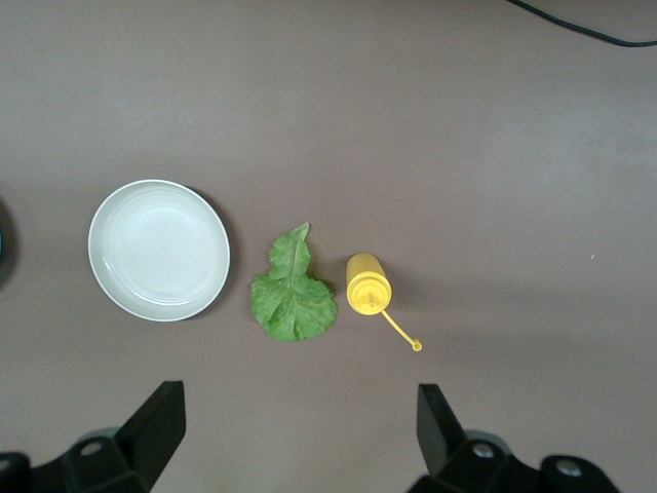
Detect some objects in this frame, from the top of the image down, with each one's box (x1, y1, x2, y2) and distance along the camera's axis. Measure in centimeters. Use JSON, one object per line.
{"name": "white plate", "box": [88, 180, 230, 321], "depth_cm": 56.3}
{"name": "green lettuce leaf", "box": [252, 223, 337, 341], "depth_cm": 56.2}
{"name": "yellow squeeze bottle", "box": [347, 253, 422, 351], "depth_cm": 41.1}

